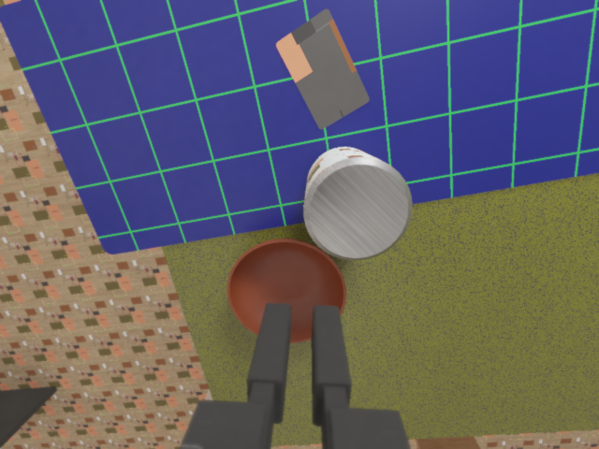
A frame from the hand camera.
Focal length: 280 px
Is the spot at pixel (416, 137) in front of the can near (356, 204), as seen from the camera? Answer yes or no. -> no
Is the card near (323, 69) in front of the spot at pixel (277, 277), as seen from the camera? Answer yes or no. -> yes
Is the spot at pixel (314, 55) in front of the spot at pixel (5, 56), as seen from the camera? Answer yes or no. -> yes
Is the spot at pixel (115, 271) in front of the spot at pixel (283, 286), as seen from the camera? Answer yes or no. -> no
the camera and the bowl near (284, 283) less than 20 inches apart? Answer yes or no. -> yes
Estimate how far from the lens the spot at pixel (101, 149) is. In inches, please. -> approximately 11.5 inches
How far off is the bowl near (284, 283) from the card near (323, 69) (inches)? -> approximately 9.0 inches
